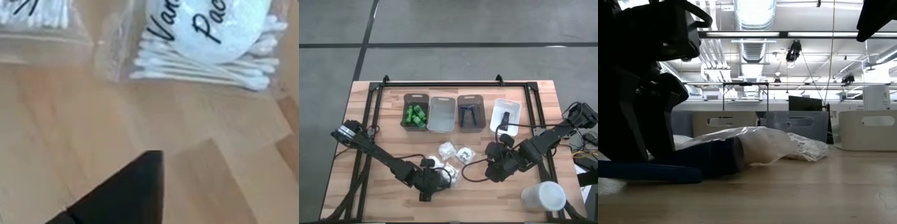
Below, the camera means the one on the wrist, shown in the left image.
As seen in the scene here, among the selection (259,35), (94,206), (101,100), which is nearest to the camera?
(94,206)

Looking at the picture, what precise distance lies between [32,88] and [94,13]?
0.192 feet

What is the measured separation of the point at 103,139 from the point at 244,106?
86 millimetres

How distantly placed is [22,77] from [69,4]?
0.05 metres

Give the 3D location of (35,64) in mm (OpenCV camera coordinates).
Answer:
(-67, -29, 292)

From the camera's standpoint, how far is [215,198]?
0.27 m

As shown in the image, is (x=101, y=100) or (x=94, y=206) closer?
(x=94, y=206)

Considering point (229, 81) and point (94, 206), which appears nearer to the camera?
point (94, 206)

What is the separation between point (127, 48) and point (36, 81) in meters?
0.06

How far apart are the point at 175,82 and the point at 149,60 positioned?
2.2 cm

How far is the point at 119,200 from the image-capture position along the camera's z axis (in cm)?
8.2

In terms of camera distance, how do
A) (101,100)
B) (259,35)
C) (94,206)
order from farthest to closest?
(101,100) → (259,35) → (94,206)

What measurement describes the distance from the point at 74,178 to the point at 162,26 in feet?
0.33

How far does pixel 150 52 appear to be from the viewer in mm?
275

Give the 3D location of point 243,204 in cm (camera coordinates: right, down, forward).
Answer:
(5.5, 5.3, 26.9)

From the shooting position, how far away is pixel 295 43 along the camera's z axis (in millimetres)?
280

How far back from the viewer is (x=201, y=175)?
27.4 centimetres

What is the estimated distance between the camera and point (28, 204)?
28.1cm

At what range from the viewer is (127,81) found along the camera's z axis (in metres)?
0.29

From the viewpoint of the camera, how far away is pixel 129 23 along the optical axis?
11.10 inches

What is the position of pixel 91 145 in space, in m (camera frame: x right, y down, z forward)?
(-0.033, 0.019, 0.283)

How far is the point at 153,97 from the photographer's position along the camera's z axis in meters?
0.28
